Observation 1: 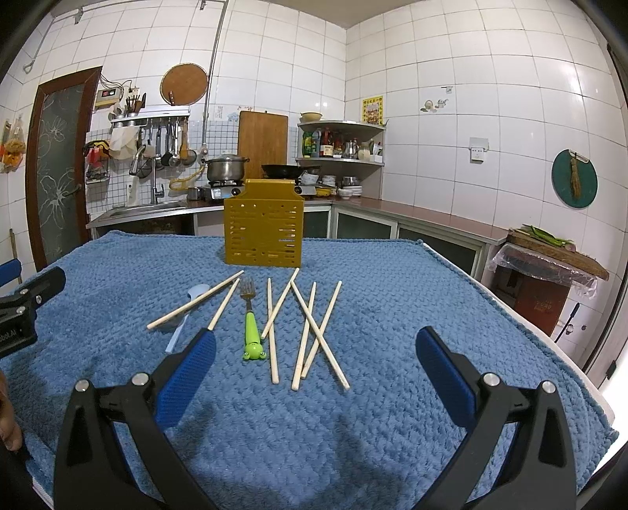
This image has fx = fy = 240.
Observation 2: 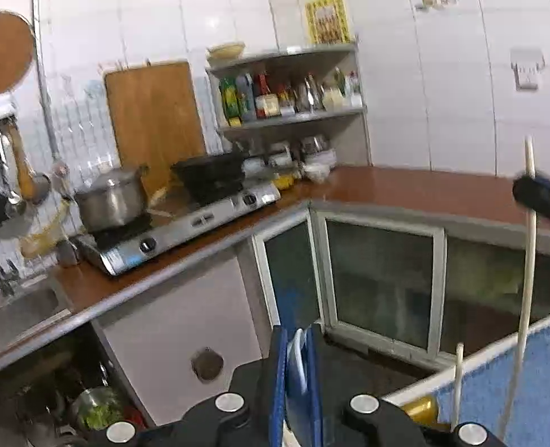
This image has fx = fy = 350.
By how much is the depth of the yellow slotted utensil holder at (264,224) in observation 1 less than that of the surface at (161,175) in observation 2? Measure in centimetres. 107.2 cm
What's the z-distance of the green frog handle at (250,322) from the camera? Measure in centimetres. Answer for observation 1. 27.8 cm
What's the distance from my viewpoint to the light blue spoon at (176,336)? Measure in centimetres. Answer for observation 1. 23.8 cm
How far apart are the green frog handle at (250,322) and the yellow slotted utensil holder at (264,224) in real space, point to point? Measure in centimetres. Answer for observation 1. 21.5 cm
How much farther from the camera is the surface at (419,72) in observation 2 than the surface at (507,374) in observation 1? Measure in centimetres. 122.1 cm
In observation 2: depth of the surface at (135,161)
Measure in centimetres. 141.6 cm
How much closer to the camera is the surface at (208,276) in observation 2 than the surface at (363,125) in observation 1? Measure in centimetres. 57.4 cm
